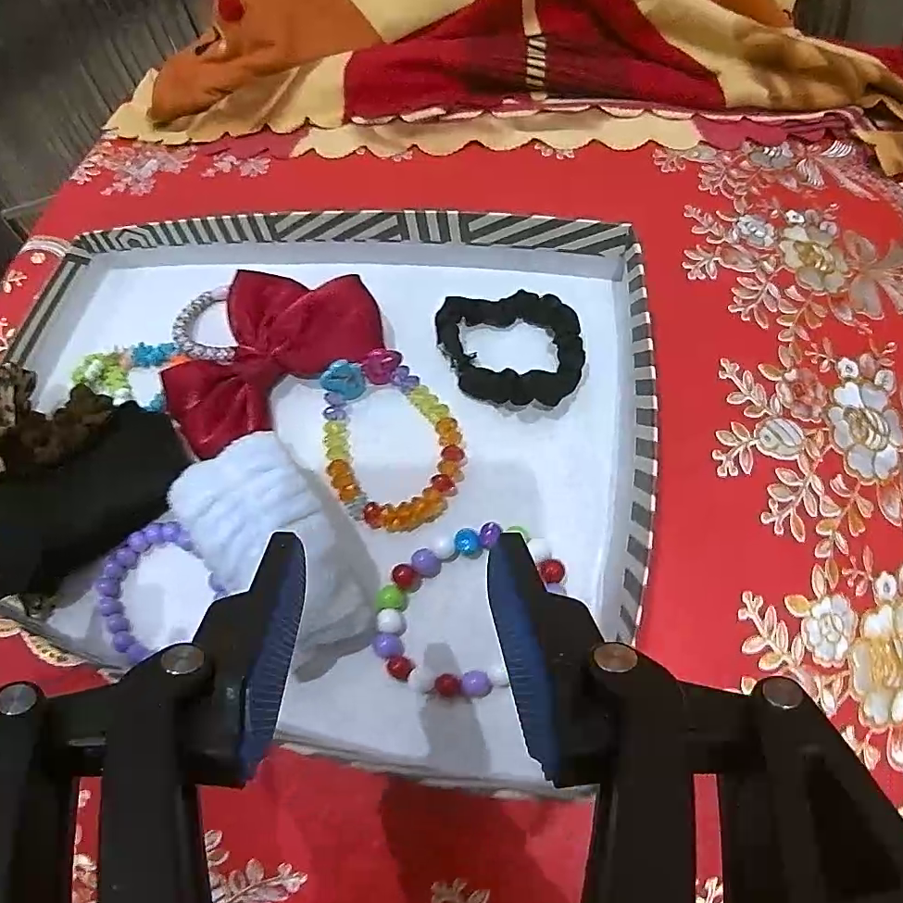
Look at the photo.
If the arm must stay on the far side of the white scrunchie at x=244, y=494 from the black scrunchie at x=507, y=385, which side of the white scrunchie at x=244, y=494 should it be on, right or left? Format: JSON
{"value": "left"}
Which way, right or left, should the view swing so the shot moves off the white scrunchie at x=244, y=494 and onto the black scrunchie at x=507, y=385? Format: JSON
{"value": "right"}
